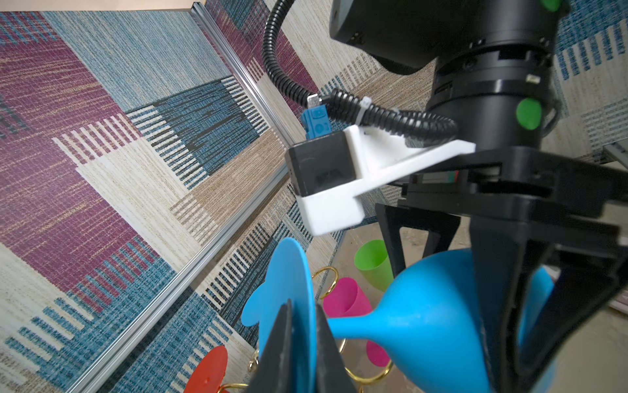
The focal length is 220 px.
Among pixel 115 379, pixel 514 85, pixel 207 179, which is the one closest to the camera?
pixel 514 85

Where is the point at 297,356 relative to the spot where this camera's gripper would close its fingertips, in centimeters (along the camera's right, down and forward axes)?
(0.0, -0.3, -2.7)

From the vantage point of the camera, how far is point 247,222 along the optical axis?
2.179ft

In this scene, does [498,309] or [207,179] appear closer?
[498,309]

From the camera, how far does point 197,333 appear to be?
1.621ft

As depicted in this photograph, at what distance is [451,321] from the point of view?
0.104 meters

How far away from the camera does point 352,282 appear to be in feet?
1.504

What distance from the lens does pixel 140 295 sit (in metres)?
0.440

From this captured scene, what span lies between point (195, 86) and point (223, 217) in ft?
1.235

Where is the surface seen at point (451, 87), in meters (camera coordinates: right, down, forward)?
(0.086, -0.055, 0.126)

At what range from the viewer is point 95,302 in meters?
0.391

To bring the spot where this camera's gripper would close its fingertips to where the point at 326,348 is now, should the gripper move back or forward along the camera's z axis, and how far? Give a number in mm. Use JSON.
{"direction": "back", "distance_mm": 24}

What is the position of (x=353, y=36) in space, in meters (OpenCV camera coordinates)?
(0.028, -0.077, 0.119)

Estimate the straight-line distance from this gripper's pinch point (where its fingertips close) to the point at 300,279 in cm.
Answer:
1.8

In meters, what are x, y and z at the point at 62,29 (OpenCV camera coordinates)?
(-0.496, -0.311, 0.455)

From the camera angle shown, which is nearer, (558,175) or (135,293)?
(558,175)

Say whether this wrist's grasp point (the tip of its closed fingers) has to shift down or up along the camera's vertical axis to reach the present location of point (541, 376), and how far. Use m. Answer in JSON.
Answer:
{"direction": "down", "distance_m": 0.026}

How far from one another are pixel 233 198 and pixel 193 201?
11.5cm

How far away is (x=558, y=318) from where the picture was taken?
0.097 m

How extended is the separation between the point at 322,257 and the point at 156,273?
1.780 feet

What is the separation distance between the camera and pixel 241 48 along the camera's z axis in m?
0.760

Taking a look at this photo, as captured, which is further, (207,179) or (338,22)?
(207,179)

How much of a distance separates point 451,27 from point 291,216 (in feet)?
2.351

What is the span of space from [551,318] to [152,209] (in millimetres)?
594

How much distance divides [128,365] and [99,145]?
400 mm

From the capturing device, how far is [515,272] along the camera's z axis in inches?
3.28

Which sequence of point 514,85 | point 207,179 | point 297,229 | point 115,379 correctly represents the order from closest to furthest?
1. point 514,85
2. point 115,379
3. point 207,179
4. point 297,229
